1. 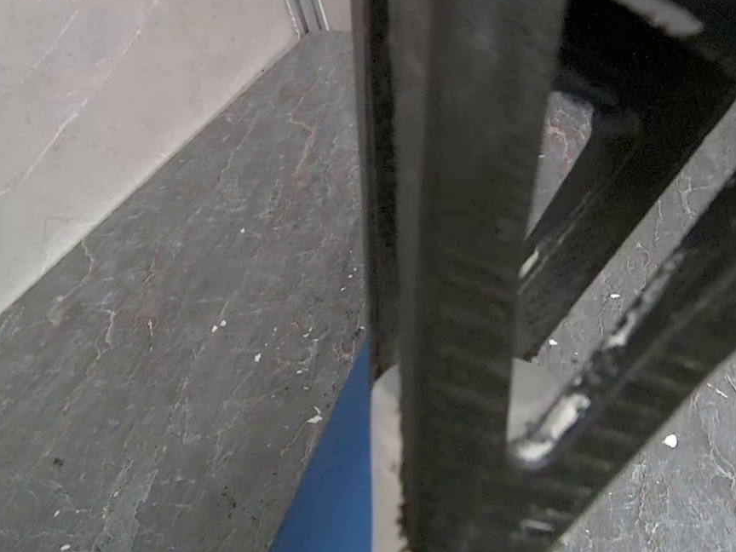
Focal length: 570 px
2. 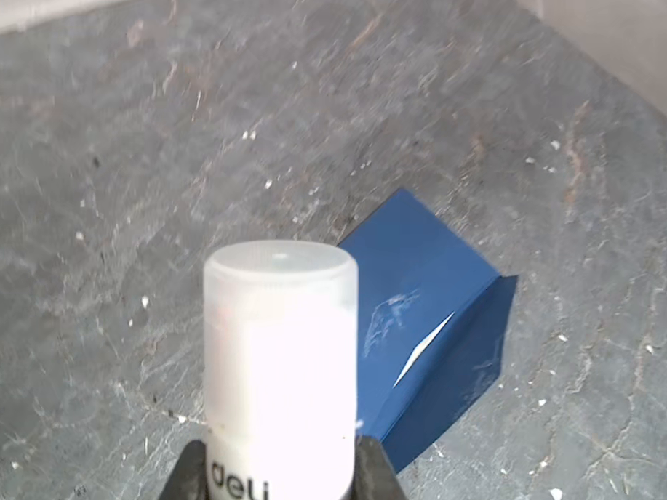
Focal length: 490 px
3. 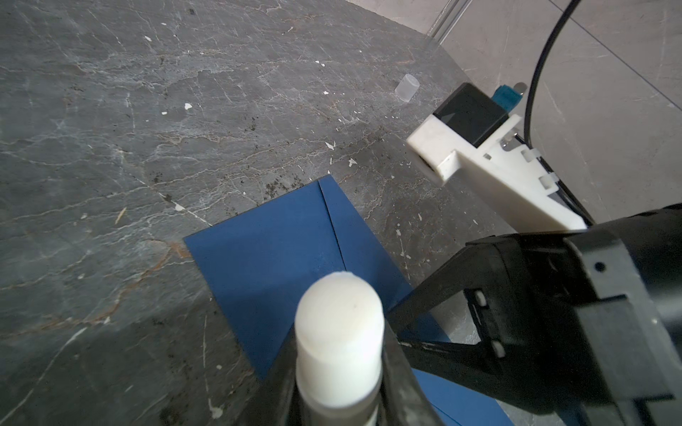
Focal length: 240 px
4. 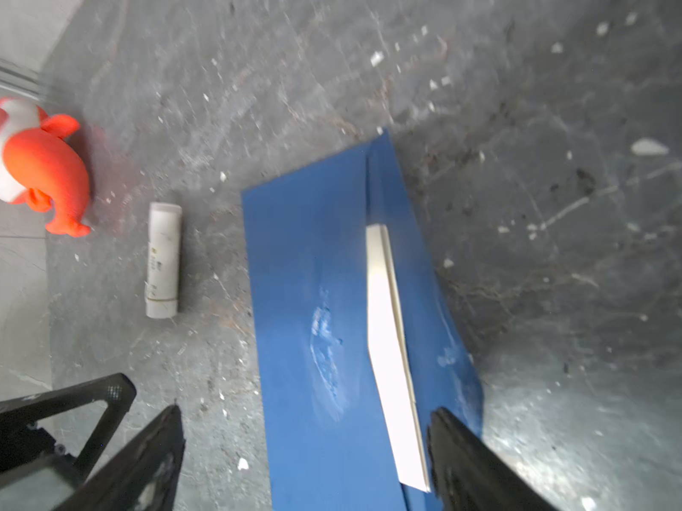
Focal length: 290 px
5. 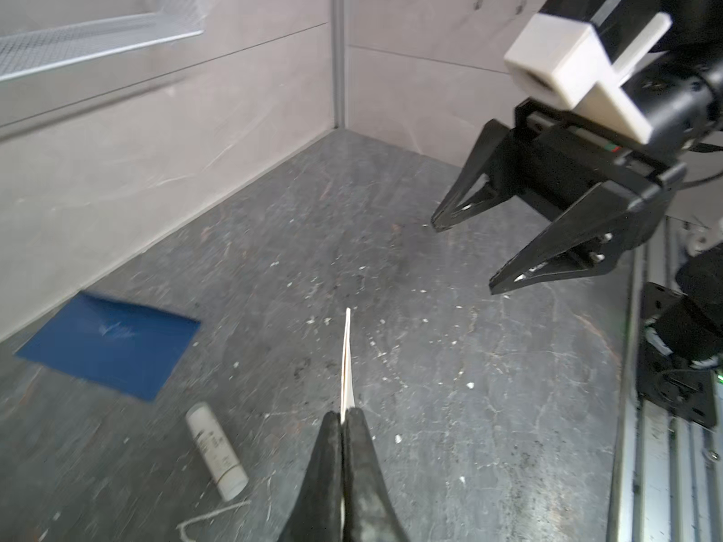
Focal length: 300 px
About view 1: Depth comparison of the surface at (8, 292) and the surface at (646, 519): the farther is the surface at (8, 292).
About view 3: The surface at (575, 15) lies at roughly 47.3 centimeters from the camera.
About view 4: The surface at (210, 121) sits 23.2 centimeters from the camera.
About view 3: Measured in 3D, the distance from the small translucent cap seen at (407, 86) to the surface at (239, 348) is 33.7 centimeters.
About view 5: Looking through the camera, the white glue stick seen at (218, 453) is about 31.0 centimeters away.
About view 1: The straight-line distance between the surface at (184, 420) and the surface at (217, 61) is 48.6 centimeters.
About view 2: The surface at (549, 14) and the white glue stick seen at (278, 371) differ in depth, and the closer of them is the white glue stick seen at (278, 371).
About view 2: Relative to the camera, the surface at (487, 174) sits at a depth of 49.2 centimeters.
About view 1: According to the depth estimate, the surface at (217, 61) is 76.3 centimeters from the camera.
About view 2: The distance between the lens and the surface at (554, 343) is 41.9 centimeters.
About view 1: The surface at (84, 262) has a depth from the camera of 58.4 centimeters.
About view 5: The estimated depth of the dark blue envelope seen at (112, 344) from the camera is 40.2 centimeters.
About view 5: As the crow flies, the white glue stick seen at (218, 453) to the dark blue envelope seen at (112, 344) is 23.1 centimeters.
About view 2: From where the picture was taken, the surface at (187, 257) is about 36.0 centimeters away.
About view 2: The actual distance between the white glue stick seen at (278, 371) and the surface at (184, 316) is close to 28.4 centimeters.
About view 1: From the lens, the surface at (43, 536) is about 38.7 centimeters away.
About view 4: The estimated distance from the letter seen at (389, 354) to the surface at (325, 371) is 4.5 centimeters.
